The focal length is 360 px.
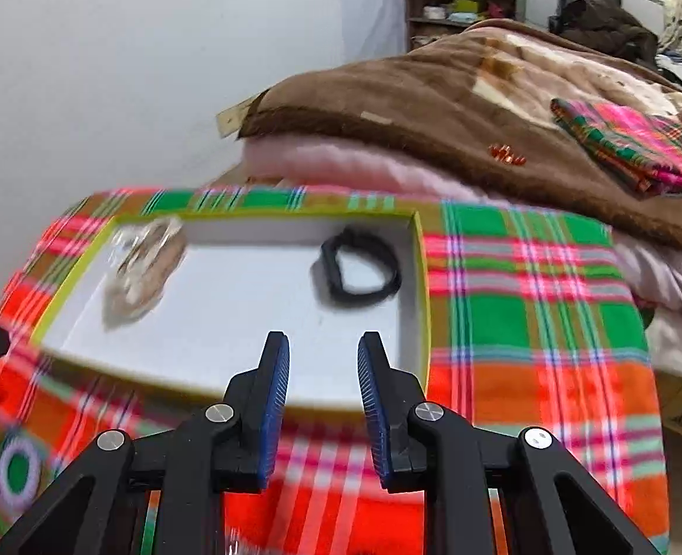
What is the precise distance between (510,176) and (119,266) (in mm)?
410

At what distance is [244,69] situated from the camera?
3.488 feet

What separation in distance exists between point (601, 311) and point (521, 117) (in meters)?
0.414

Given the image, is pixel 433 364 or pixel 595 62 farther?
pixel 595 62

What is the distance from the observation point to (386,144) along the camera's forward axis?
1.339ft

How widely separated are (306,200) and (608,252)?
0.283m

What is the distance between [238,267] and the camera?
276mm

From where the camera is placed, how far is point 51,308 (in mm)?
217

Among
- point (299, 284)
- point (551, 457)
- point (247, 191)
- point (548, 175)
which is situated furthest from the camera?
point (548, 175)

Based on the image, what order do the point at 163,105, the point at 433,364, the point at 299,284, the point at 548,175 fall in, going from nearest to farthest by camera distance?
the point at 433,364 < the point at 299,284 < the point at 548,175 < the point at 163,105

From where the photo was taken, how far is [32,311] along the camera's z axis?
9.82 inches

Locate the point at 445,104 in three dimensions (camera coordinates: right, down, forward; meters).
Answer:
(0.154, -0.245, 0.463)

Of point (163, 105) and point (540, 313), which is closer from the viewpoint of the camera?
point (540, 313)

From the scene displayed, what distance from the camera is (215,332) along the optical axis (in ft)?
0.773

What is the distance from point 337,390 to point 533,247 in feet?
0.639

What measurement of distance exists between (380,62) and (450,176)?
294mm

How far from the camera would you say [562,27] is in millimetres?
1408

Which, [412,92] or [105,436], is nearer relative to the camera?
[105,436]

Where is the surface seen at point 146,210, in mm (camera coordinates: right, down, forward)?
(-208, -70, 344)

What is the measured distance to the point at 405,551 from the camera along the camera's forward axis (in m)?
0.138

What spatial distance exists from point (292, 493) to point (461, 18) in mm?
2281

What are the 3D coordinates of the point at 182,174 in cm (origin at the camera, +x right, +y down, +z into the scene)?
(-50.4, -32.2, 104.2)

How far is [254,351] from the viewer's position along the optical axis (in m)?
0.224
